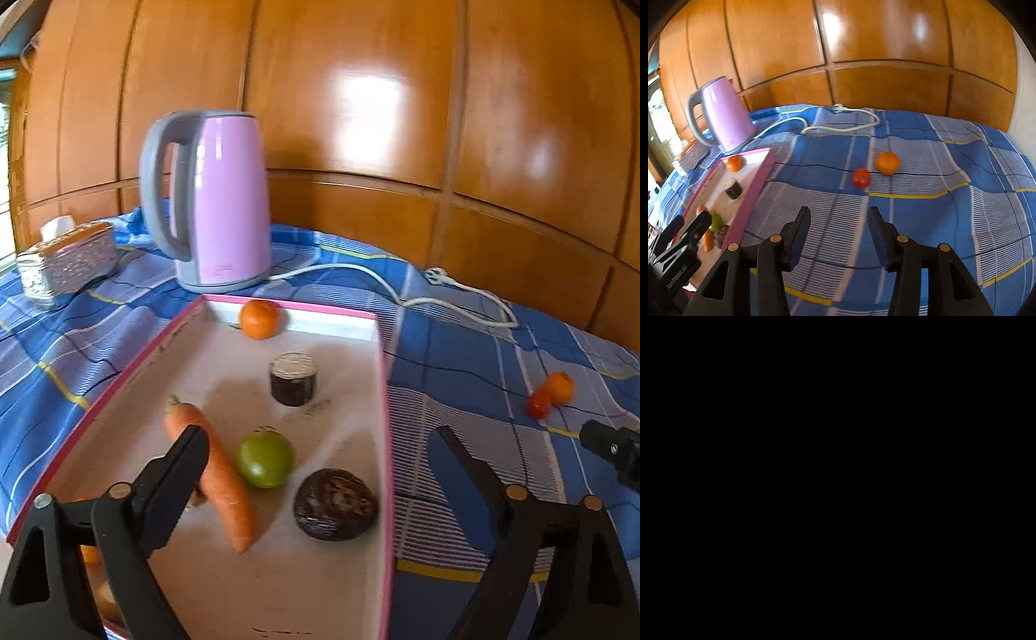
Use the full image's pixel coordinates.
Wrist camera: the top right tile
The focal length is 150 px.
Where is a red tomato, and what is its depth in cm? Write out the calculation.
Location: (861, 178)
Opposite edges: (861, 168), (861, 188)
Span in the image = 188 - 168 = 20 px
Actual span ≈ 3.0 cm
Distance from the camera = focal length * actual span / span in the image = 150 * 3.0 / 20 = 22.5 cm
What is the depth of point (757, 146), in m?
0.36
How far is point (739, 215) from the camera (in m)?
0.17
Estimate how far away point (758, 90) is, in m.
0.46
